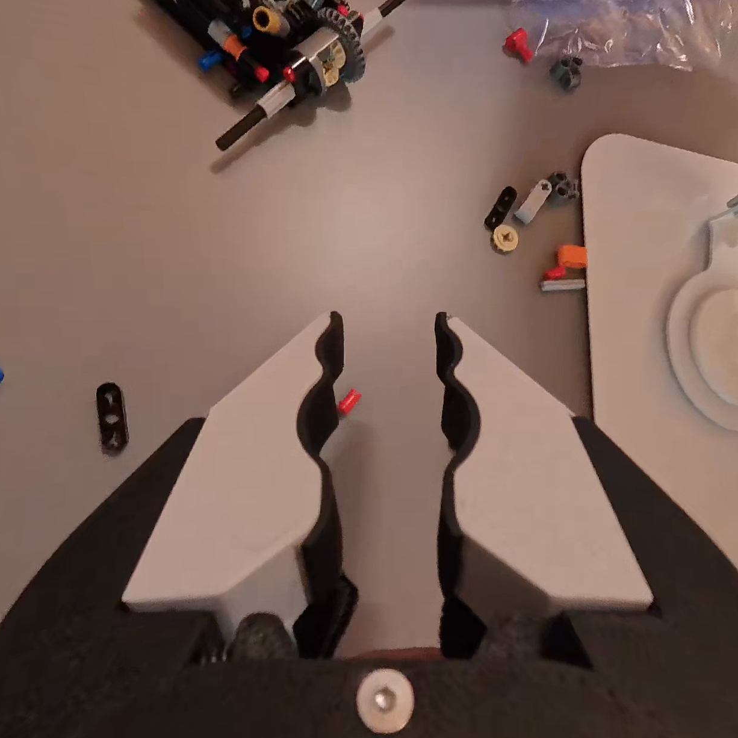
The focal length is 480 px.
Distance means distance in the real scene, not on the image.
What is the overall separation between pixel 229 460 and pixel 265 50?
18.9 centimetres

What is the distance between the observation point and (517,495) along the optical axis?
0.077 metres

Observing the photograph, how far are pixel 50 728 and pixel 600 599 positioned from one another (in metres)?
0.064

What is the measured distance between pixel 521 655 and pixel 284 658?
0.028m

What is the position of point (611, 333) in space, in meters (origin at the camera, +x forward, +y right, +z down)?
(0.229, 0.118, -0.017)

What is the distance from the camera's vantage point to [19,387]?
6.67 inches

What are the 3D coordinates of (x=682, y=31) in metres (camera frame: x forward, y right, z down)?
(0.267, 0.180, -0.193)

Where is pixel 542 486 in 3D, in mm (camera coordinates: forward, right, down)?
(78, 29, 19)

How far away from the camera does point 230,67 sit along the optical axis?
0.673ft

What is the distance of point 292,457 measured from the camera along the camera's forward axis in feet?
0.278

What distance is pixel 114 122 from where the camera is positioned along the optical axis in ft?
0.634

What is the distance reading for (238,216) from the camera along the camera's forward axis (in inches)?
7.82

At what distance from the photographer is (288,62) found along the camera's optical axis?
195 mm

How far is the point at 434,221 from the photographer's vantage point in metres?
0.221

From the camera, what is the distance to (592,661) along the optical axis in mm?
56
